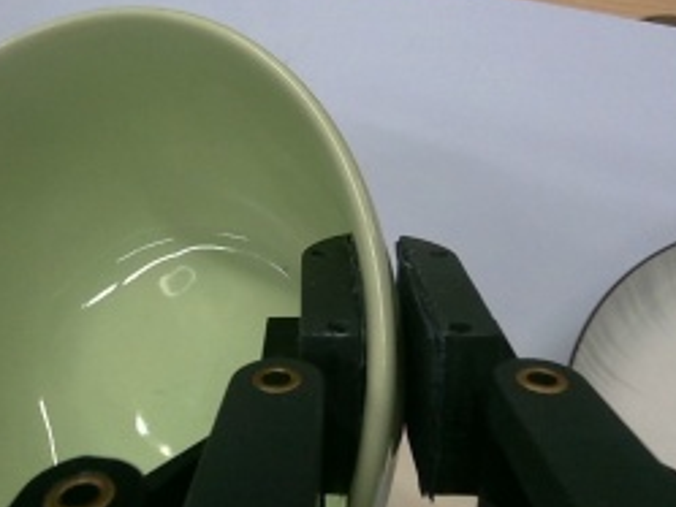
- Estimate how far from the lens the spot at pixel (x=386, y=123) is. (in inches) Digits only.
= 12.5
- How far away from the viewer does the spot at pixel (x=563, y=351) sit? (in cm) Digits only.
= 23.5
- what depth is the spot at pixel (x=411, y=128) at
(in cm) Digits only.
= 31.3
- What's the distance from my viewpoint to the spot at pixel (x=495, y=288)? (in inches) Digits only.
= 10.0
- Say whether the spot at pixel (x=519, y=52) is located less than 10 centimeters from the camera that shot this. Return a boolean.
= False
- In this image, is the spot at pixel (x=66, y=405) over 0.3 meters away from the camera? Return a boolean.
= False
